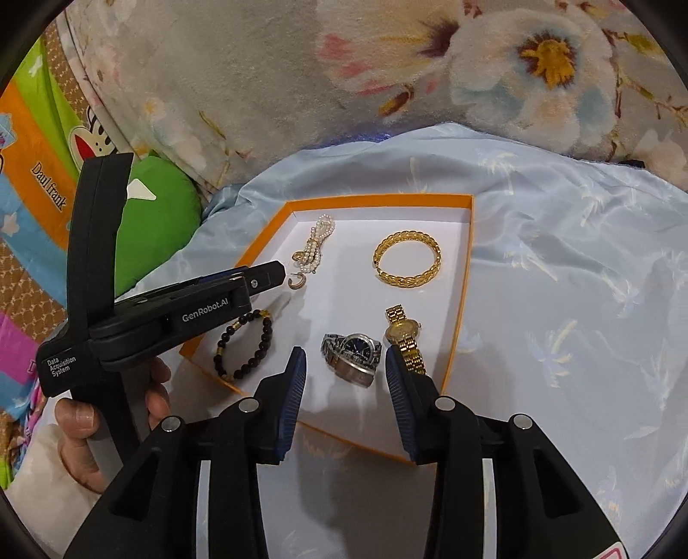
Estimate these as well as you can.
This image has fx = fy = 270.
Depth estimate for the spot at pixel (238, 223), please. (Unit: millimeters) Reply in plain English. The range from the camera to the spot at pixel (238, 223) is 349 mm.
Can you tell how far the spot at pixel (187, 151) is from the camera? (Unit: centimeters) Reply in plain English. Seen from the camera, the spot at pixel (187, 151) lies at a depth of 38.5 cm.
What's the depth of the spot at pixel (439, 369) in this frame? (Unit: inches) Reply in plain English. From the lens, the spot at pixel (439, 369) is about 5.9 in away.
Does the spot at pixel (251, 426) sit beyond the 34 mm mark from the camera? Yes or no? yes
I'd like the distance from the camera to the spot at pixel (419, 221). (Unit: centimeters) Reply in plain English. The spot at pixel (419, 221) lies at roughly 23.8 cm from the camera.
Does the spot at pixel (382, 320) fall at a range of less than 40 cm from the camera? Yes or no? yes
